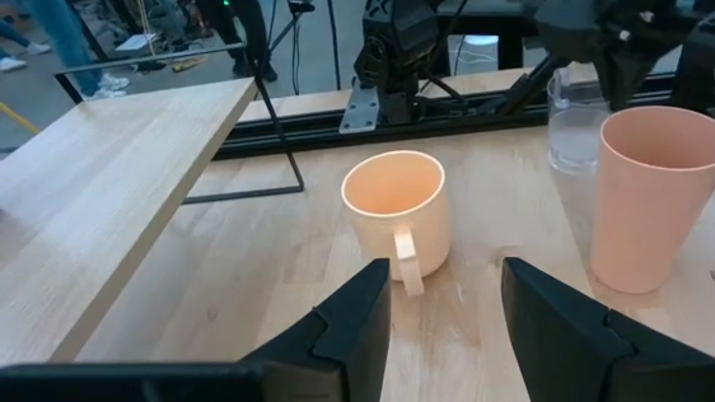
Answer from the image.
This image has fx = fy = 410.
Q: Give me a length estimate for the orange cup at [668, 146].
A: I'd guess 13.9 cm.
Q: The mug at [395, 186] width?
A: I'd estimate 7.8 cm.
